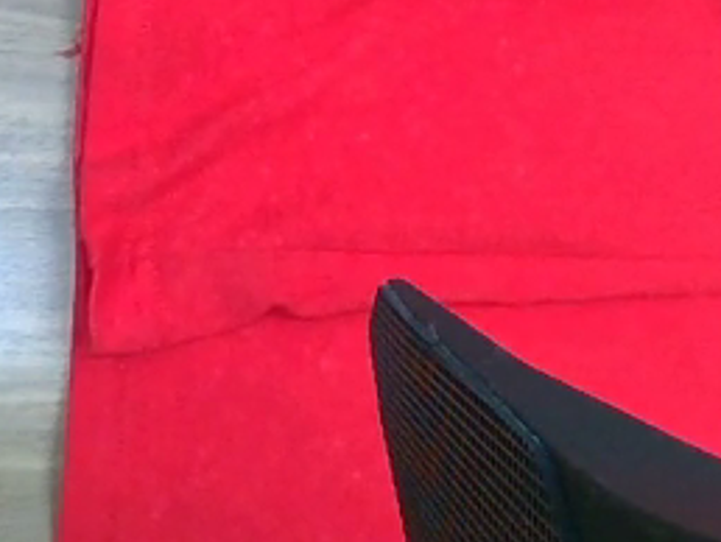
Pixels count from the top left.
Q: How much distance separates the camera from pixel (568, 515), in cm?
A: 8.5
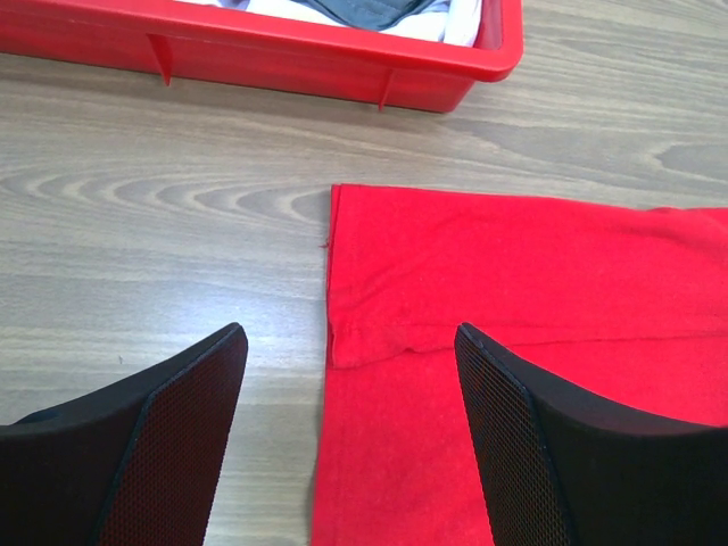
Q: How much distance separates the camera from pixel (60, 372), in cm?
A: 26.0
